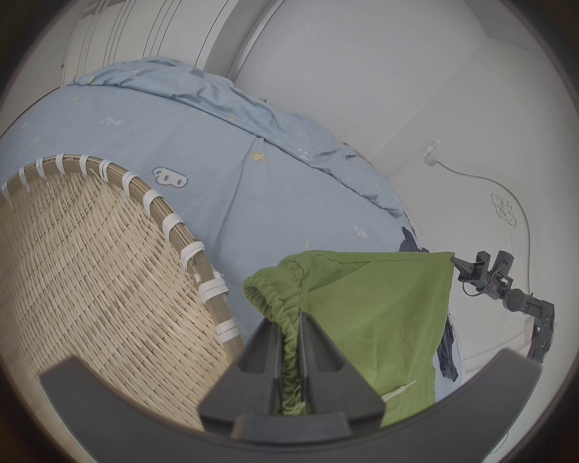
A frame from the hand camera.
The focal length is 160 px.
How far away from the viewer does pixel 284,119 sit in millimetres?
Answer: 414
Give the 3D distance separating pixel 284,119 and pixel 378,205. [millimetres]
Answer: 509
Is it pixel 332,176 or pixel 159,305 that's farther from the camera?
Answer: pixel 332,176
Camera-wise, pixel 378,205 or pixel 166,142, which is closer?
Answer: pixel 166,142
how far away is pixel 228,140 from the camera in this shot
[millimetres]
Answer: 296
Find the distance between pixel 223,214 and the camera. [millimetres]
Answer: 189
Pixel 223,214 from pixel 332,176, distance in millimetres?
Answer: 422
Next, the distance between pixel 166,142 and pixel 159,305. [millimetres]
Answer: 259
